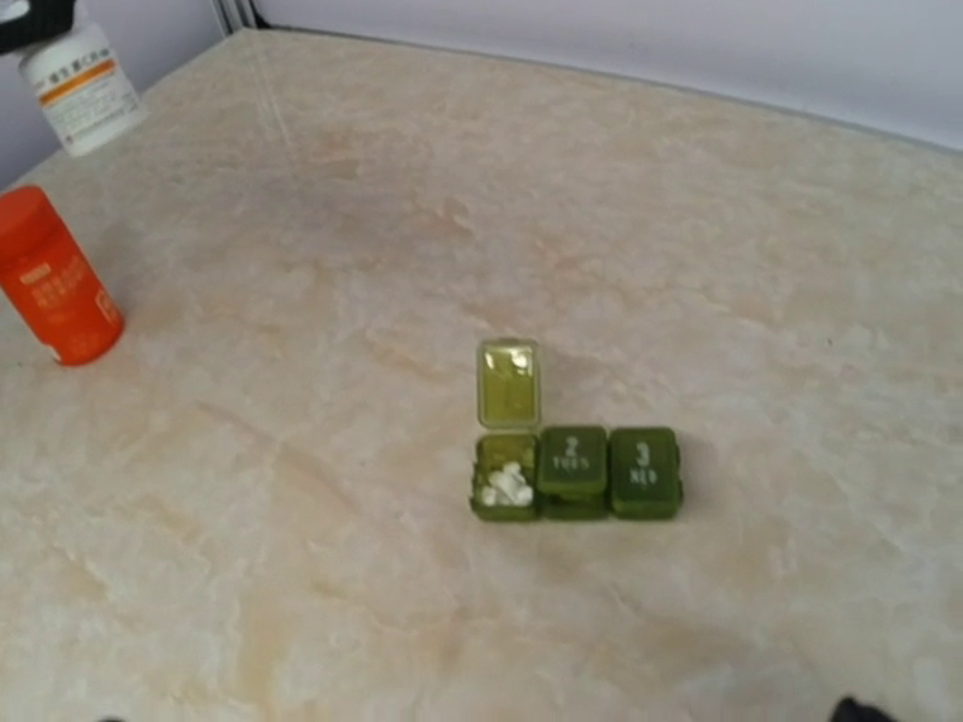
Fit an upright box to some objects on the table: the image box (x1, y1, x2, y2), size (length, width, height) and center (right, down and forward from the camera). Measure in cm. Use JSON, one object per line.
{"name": "green pill box", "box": [469, 338, 540, 522], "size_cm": [6.6, 3.0, 4.6], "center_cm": [1.1, 3.2, 34.1]}

